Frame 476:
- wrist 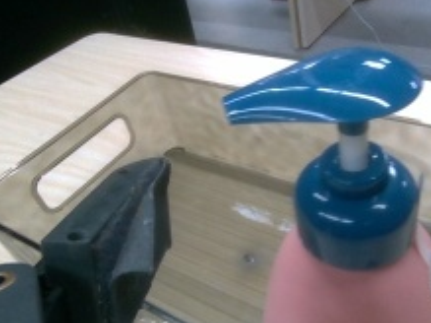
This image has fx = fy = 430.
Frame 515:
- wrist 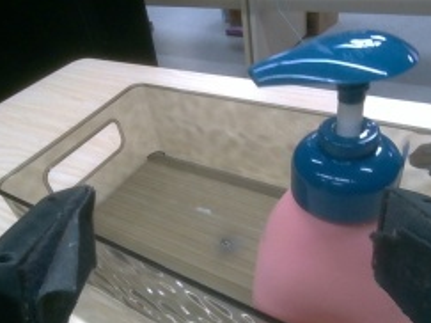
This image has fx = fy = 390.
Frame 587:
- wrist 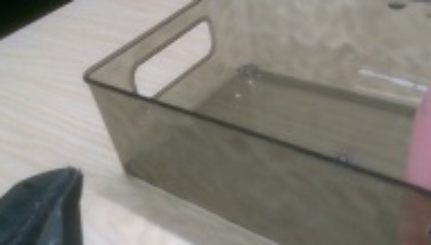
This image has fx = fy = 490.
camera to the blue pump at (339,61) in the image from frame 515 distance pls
Roughly 11.2 centimeters.

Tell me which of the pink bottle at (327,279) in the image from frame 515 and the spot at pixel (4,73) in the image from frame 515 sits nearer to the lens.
The pink bottle at (327,279) in the image from frame 515 is the nearer one.

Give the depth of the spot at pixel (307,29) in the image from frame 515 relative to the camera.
About 199.7 centimeters from the camera.

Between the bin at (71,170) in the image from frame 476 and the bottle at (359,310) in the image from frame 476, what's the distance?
About 32.0 centimeters, straight-line.

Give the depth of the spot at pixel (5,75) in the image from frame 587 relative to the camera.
The depth is 48.4 centimeters.

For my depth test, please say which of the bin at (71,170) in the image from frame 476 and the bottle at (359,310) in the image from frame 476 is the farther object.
The bin, I'd say.

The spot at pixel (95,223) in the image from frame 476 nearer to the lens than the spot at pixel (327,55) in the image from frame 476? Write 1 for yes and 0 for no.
1

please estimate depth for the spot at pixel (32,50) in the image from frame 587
Roughly 52.1 centimeters from the viewpoint.

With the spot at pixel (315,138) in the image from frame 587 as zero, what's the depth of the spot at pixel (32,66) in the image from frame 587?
16.1 centimeters more distance.

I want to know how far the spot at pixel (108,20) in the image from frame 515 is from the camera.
It's 134.7 centimeters away.

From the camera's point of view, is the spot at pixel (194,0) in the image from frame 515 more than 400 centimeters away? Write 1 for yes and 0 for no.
0

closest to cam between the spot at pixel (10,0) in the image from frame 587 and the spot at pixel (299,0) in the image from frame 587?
The closer one is the spot at pixel (299,0) in the image from frame 587.

